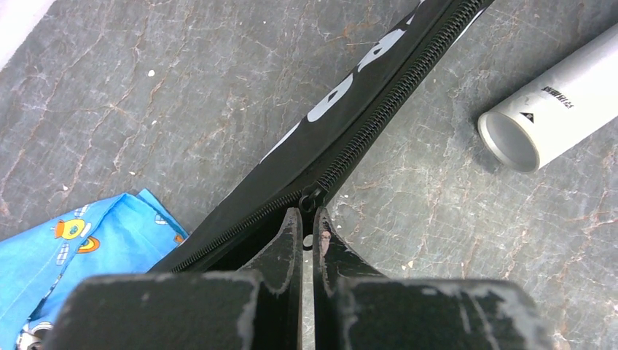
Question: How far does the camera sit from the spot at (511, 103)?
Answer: Roughly 0.262 meters from the viewpoint.

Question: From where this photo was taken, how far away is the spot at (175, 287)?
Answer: About 0.033 meters.

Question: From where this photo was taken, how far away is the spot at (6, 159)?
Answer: It's roughly 0.351 meters from the lens.

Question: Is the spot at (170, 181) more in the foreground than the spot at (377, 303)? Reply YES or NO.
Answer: NO.

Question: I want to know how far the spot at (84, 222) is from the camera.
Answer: It's roughly 0.319 meters from the lens.

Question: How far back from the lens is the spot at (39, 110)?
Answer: 0.352 meters, roughly.

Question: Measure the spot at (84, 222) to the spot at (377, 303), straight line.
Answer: 0.377 meters

